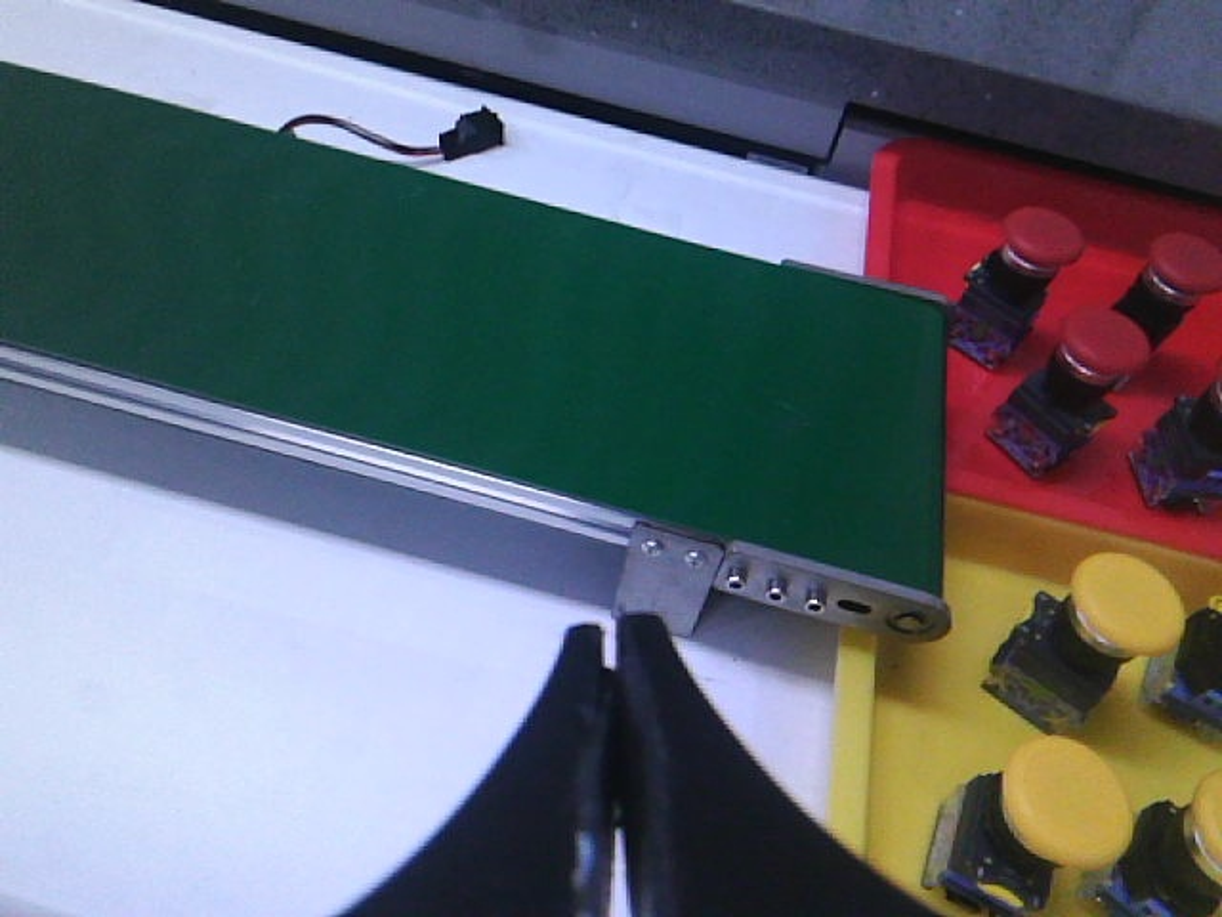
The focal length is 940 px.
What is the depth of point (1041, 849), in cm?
27.5
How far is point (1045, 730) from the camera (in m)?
0.37
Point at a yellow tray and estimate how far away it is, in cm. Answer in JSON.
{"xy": [919, 726], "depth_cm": 37.0}
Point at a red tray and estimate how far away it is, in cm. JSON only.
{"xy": [940, 195], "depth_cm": 56.3}
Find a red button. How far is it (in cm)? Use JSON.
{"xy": [1041, 237], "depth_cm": 44.1}
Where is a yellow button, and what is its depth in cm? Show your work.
Location: (1066, 810)
Opposite edges: (1067, 738), (1067, 864)
Span in pixels = 864 - 738 = 126 px
Real span ~ 3.6 cm
Distance = focal length * real span / span in pixels = 940 * 3.6 / 126 = 26.9 cm
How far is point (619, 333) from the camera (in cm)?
38.7
